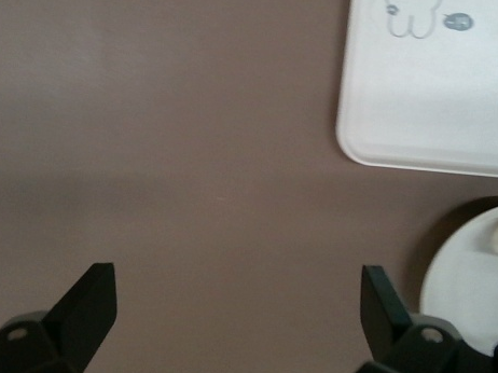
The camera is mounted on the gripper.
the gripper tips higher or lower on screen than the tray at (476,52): lower
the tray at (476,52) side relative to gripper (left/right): right
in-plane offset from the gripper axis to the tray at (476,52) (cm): right by 21 and up by 12
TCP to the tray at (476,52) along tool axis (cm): 24
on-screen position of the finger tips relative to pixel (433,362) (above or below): above
